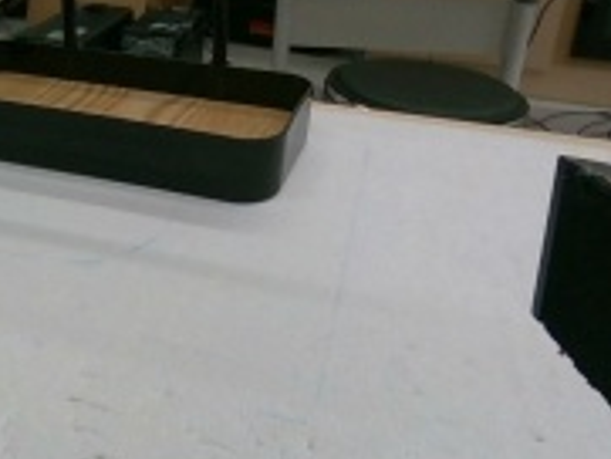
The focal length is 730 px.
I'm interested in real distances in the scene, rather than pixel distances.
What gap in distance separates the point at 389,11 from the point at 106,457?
1748 mm

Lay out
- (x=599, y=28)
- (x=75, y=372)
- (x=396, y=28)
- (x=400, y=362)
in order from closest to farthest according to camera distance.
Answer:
(x=75, y=372) < (x=400, y=362) < (x=396, y=28) < (x=599, y=28)

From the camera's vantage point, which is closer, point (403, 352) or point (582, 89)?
point (403, 352)

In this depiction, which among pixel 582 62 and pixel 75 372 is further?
pixel 582 62

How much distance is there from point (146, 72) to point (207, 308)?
19.9 centimetres

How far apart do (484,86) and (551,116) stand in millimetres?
1226

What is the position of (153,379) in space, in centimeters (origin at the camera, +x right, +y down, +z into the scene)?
(-4.4, 4.3, 21.1)

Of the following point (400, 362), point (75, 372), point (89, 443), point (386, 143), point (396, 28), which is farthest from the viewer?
point (396, 28)

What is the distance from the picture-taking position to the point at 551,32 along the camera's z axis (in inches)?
92.75

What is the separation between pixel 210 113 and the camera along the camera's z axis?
1.239 ft

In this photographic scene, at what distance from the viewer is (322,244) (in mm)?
290

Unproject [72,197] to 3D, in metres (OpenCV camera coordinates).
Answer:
(-0.099, -0.013, 0.301)

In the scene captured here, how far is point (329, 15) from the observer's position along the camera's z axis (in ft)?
5.898

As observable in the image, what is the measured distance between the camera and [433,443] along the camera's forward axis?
0.204 m

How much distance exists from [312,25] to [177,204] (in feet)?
5.191

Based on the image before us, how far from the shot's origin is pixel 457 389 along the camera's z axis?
0.225 meters

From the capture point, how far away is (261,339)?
9.19 inches

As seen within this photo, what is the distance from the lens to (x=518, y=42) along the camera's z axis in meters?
1.850

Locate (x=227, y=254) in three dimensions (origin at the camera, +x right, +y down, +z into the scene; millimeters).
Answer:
(-30, 9, 275)

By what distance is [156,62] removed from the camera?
0.396 m

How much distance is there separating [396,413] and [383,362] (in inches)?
0.85

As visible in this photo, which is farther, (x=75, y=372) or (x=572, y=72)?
(x=572, y=72)

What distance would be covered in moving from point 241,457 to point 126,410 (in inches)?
1.35
